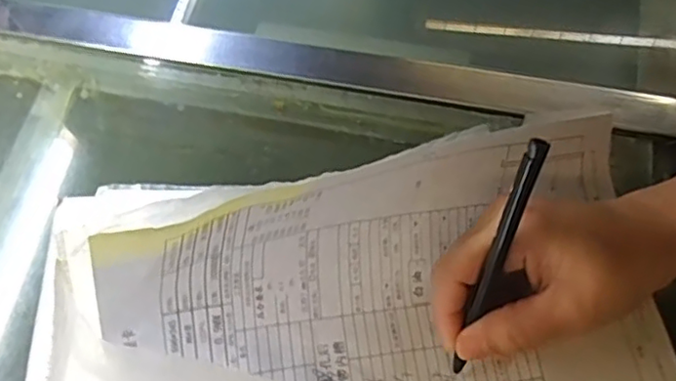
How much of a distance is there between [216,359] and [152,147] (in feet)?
0.517

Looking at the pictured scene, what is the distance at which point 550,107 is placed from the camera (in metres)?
0.407

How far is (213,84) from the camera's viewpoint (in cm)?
42.8

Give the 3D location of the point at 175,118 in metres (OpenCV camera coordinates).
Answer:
(-0.111, -0.049, 0.422)

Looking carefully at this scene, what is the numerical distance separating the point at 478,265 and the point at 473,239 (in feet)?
0.043

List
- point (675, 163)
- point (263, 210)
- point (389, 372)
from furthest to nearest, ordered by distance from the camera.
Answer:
point (675, 163) > point (389, 372) > point (263, 210)

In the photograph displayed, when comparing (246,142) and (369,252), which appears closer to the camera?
(369,252)

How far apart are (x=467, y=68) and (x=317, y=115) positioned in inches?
4.19

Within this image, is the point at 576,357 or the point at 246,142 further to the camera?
the point at 246,142

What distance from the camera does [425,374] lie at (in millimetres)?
337

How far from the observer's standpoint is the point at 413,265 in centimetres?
35.0

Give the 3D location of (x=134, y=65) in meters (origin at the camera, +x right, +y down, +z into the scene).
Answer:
(-0.144, -0.088, 0.436)

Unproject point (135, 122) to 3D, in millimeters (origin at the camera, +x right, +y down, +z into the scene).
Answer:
(-138, -46, 423)

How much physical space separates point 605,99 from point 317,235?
21.5 cm

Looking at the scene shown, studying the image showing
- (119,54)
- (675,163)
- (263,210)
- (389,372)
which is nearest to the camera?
(263,210)

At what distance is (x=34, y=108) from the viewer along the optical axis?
0.429 metres

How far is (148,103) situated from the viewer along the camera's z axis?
427mm

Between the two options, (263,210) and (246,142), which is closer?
(263,210)

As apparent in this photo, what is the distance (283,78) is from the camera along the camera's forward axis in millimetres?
425

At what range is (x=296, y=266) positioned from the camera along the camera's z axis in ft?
1.089

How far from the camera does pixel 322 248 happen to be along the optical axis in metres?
0.334

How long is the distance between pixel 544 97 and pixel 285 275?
0.208 metres

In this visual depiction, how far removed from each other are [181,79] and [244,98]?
0.157ft
